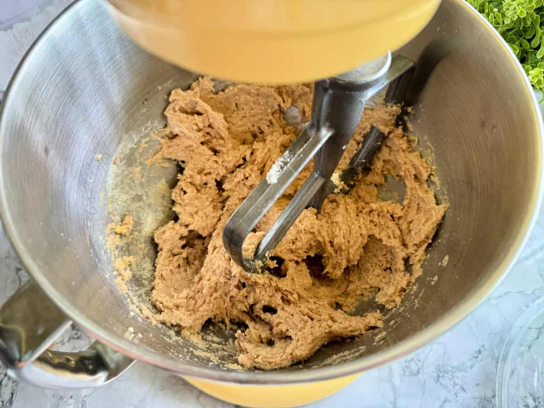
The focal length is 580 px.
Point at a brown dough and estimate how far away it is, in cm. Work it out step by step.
Pixel: (308, 248)
Opposite edges: (162, 152), (401, 298)
Size in pixels = √((401 - 162)² + (298 - 152)²) = 280 px
Physical size ≈ 14.5 cm
Distance from the camera = focal length · physical size / size in pixels = 580 · 14.5 / 280 = 30.0 cm
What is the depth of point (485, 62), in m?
0.257
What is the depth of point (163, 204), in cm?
31.4
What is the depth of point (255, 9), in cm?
15.1
